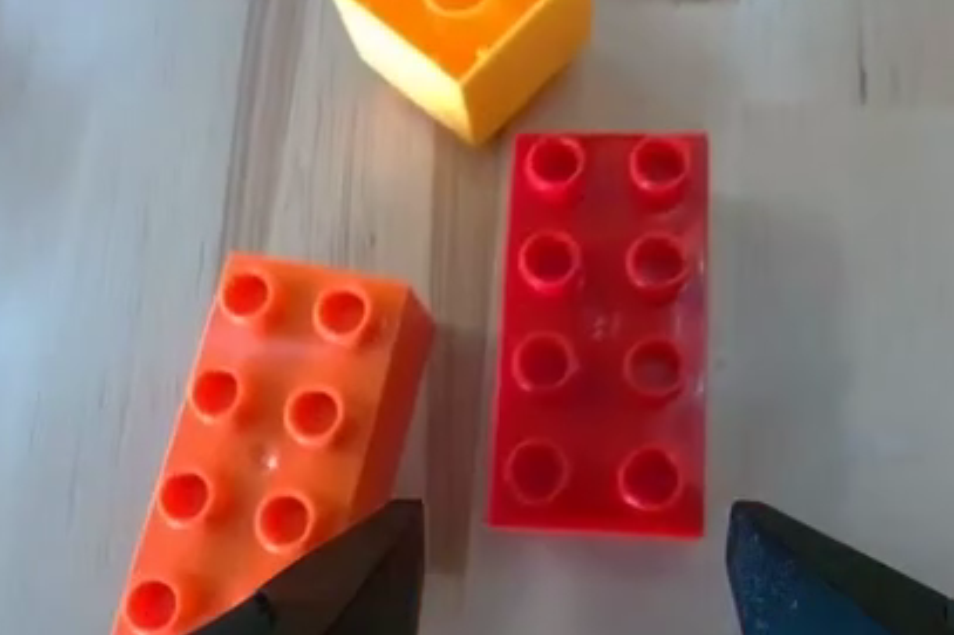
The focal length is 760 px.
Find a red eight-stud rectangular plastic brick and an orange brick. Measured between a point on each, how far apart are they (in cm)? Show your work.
Red eight-stud rectangular plastic brick: at (598, 331), depth ≈ 11.3 cm
Orange brick: at (270, 451), depth ≈ 11.4 cm
Offset in the image plane ≈ 5.2 cm
Depth offset = 11.4 - 11.3 = 0.1 cm
Straight-line distance = √(offset in the image plane² + depth offset²) = √(5.2² + 0.1²) = 5.2 cm
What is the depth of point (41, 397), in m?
0.14
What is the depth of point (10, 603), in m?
0.14
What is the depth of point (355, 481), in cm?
11.3
